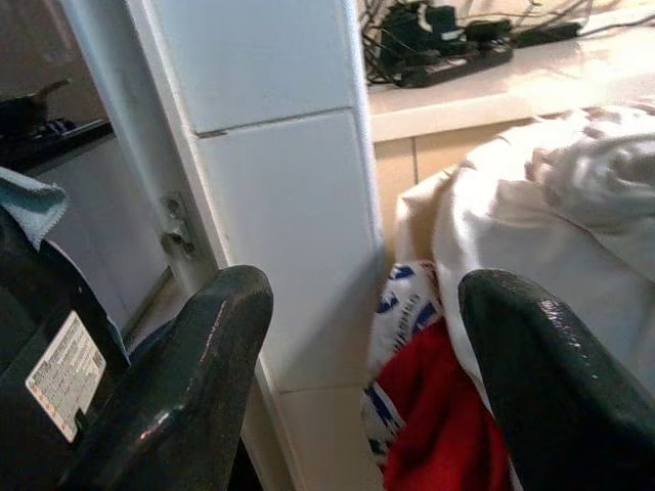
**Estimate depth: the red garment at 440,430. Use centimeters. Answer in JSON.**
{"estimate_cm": 21.7}

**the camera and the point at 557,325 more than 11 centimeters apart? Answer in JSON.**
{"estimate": false}

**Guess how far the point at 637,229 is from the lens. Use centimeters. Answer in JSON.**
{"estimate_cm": 19.7}

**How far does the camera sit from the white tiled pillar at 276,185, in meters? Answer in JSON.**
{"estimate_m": 0.329}

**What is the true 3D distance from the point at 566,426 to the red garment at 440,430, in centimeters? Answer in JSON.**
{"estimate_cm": 17.0}

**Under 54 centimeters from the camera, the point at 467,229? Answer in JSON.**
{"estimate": true}

